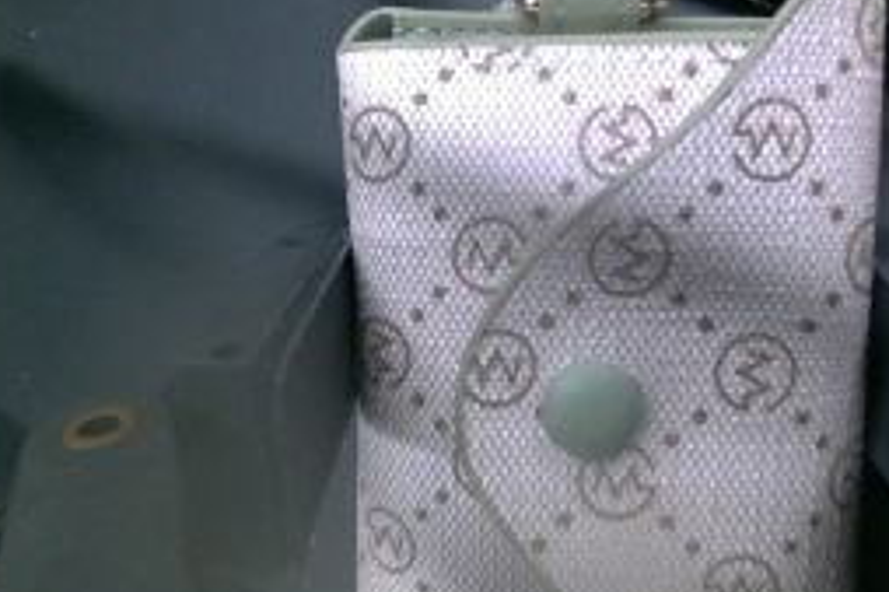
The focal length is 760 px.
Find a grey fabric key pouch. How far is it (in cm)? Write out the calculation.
Pixel: (610, 159)
Opposite edges: (362, 296), (866, 296)
Size in the image = 866 - 362 = 504 px
Real size ≈ 5.5 cm
Distance = focal length × real size / size in the image = 760 × 5.5 / 504 = 8.3 cm
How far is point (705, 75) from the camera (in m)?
0.076
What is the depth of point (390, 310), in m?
0.084
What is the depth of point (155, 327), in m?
0.156
